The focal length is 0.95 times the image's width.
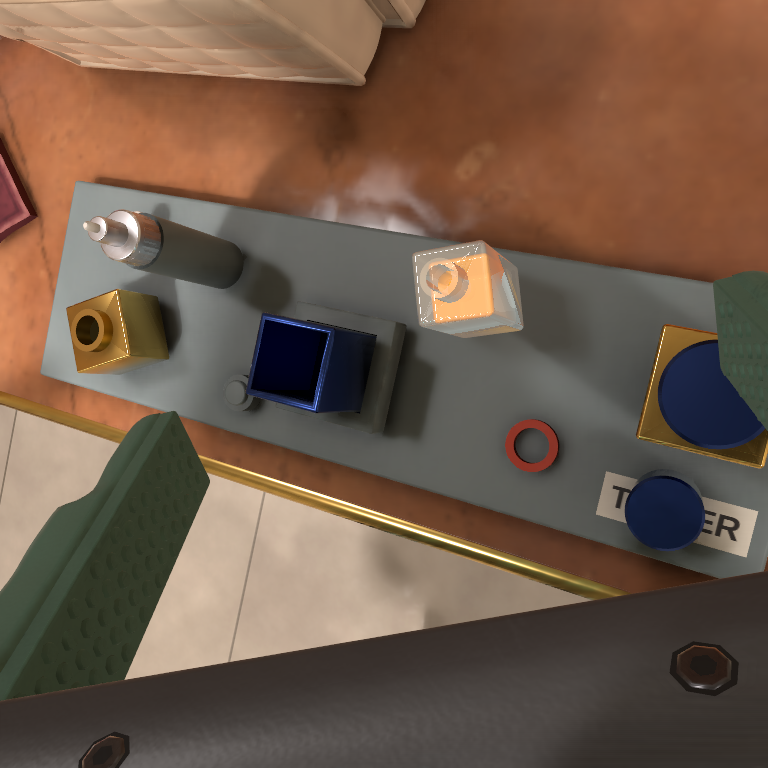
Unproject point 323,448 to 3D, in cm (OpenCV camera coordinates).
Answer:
(-2.8, 3.0, 34.2)

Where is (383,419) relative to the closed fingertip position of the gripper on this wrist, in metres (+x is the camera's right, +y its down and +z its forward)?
(-0.011, 0.015, 0.174)

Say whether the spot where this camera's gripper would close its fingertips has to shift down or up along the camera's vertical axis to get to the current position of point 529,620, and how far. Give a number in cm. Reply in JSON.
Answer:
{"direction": "down", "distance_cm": 1.9}

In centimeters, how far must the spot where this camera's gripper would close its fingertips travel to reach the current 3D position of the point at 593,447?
16.3

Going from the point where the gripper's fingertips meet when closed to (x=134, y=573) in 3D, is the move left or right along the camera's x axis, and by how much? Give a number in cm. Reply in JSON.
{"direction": "left", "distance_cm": 5.5}

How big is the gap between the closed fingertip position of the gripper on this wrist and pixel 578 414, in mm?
161

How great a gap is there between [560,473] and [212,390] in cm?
17.4

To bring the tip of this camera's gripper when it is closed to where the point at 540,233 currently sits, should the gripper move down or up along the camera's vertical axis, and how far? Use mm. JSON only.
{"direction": "up", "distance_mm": 67}

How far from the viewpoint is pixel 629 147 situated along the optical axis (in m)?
0.304

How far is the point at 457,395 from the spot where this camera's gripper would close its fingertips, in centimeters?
16.7

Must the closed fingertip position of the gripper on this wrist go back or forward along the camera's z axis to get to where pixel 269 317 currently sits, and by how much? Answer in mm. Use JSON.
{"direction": "forward", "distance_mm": 139}

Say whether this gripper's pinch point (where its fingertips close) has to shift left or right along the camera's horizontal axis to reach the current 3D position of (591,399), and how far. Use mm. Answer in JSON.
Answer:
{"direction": "right", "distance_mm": 73}

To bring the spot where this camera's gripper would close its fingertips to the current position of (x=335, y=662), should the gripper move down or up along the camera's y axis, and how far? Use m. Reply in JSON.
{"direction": "down", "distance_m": 0.024}

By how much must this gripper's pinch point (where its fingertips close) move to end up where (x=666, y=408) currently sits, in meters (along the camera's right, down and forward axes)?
(0.060, 0.005, 0.031)

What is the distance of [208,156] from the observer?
15.08 inches

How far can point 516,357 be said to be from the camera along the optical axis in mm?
308

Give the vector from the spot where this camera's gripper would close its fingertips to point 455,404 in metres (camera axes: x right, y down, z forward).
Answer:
(0.020, 0.008, 0.166)

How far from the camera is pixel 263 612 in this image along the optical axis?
4.143 ft

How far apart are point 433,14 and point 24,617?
0.318m

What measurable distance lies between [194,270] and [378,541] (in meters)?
0.912
